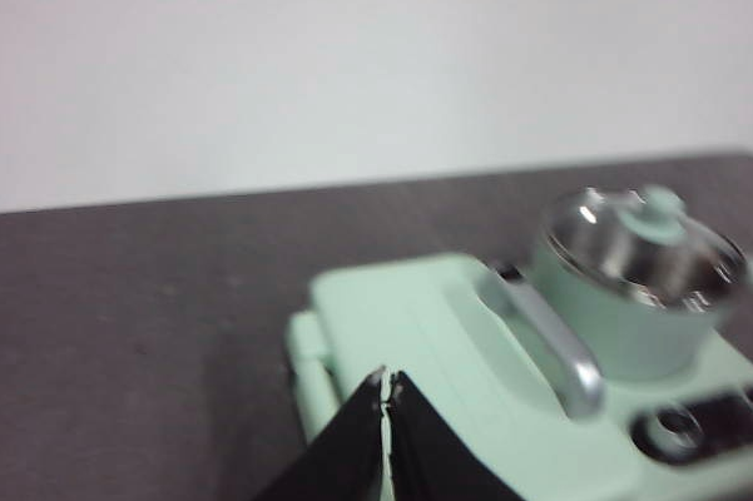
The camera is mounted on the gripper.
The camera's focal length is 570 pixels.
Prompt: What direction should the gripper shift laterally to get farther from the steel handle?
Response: Left

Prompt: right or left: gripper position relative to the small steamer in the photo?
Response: Left

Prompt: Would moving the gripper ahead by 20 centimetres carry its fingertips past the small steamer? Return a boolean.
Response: False

